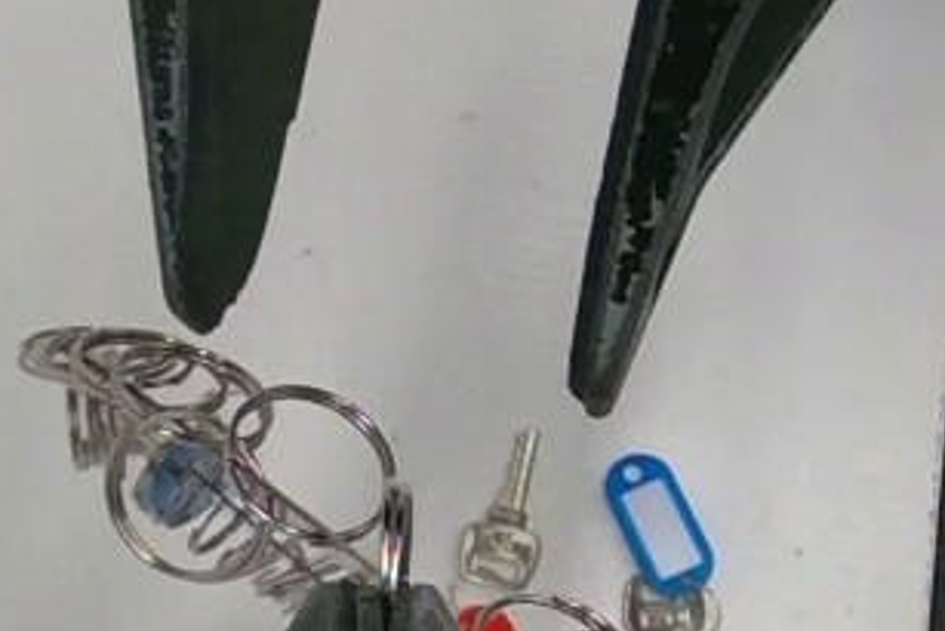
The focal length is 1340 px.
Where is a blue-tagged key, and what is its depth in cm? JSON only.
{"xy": [669, 546], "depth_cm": 41.6}
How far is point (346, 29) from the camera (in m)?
0.47
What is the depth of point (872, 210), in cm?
44.1
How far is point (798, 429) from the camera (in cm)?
42.6
